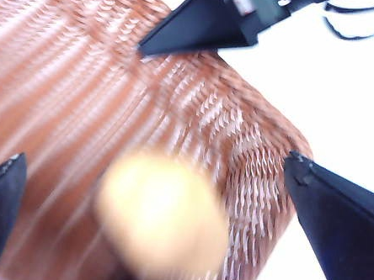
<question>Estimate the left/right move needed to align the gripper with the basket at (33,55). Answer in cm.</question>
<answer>Something like 9.9 centimetres to the left.</answer>
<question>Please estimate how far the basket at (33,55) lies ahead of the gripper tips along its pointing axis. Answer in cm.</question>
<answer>Something like 18.2 centimetres.</answer>
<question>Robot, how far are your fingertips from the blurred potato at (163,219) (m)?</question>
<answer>Distance is 0.028 metres.</answer>
